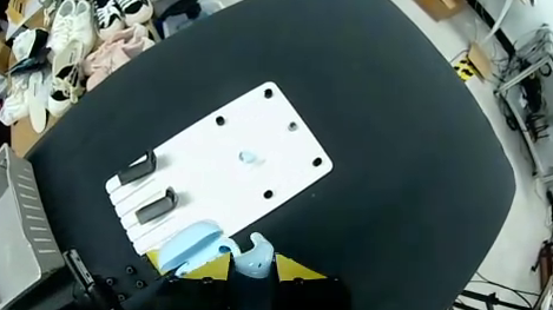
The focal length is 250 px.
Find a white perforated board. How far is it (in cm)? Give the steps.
Position in the image: (221, 189)
Edge pixels: (185, 129), (246, 226)
Size in the image = √((246 - 185)² + (226 - 129)²) = 115 px
True size ≈ 15.9 cm
Depth = focal length · true size / size in the image = 250 · 15.9 / 115 = 34.6 cm
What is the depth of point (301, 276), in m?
0.088
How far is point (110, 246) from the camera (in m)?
0.315
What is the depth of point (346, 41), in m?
0.391
